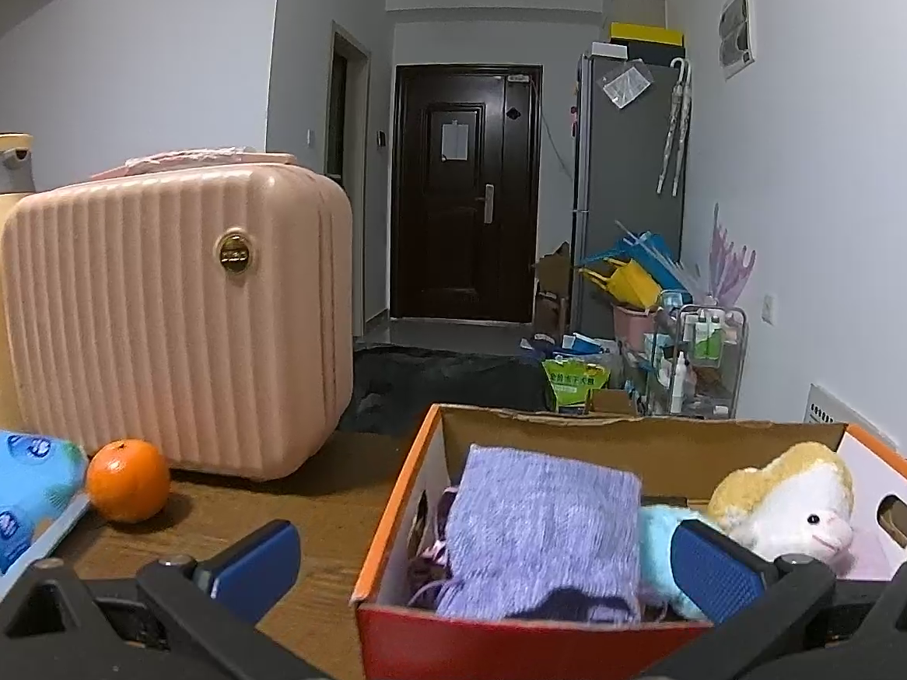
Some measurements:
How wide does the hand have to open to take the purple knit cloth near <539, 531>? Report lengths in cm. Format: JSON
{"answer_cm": 8}
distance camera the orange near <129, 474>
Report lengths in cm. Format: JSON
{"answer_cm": 34}
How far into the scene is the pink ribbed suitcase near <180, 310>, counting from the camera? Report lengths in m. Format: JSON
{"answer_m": 0.37}
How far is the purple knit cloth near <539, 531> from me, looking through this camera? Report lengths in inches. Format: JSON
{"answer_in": 9}
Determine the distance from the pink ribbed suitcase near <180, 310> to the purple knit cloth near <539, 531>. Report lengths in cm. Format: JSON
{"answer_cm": 30}
